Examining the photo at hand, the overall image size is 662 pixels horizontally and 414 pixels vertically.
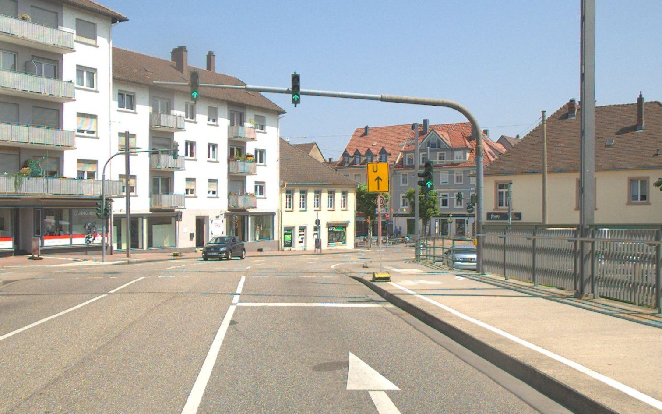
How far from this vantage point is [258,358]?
8078mm

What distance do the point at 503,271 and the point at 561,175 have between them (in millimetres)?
39258

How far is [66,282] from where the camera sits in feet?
63.2

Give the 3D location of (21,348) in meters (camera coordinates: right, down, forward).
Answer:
(-3.90, 1.70, 8.75)

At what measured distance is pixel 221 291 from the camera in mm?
16355

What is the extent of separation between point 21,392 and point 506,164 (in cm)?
5439

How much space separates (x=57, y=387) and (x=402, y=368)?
356cm

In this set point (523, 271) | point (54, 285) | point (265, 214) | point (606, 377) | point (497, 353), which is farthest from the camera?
point (265, 214)

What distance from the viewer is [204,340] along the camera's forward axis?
30.5ft

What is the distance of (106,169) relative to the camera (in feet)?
152

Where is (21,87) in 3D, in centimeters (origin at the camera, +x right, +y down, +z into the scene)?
(-1750, -642, 3946)

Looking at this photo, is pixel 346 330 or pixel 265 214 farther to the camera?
pixel 265 214

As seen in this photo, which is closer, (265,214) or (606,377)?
(606,377)

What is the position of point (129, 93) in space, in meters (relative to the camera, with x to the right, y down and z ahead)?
(-14.30, -7.70, 49.93)

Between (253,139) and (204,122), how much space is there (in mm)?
5738

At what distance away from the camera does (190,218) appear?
5533 cm

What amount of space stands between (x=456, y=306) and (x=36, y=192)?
3383 centimetres

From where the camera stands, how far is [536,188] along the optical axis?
55698mm

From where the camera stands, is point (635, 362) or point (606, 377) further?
point (635, 362)

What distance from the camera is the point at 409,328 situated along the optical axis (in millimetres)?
10773

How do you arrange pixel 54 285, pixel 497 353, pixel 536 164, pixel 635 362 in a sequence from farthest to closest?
pixel 536 164
pixel 54 285
pixel 497 353
pixel 635 362

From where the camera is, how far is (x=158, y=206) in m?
51.3

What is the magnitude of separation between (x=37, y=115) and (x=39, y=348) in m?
36.5
